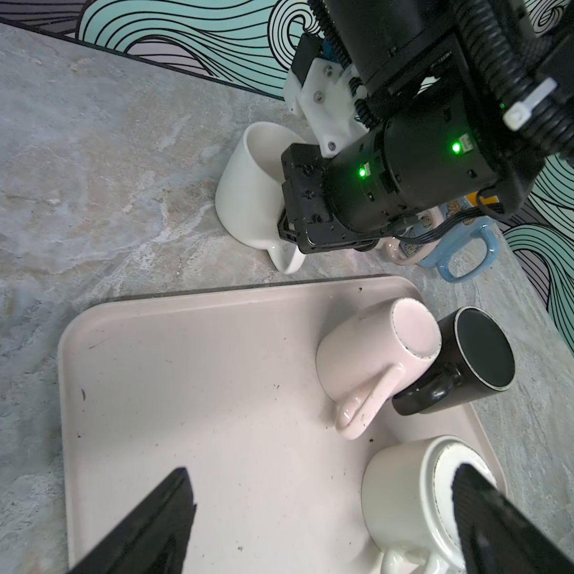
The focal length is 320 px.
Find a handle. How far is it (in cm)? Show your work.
Location: (358, 409)
Edges: (339, 433), (394, 364)
Span in pixels = √((394 − 339)² + (433 − 364)²) = 88 px
Physical span ≈ 7.4 cm
Depth = focal length × physical span / span in pixels = 320 × 7.4 / 88 = 26.9 cm
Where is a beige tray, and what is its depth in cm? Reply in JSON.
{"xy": [189, 381], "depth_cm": 26.0}
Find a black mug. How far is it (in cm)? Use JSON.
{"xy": [473, 369], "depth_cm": 27.9}
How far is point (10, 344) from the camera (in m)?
0.220
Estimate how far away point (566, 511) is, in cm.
39.8
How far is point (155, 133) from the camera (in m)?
0.359
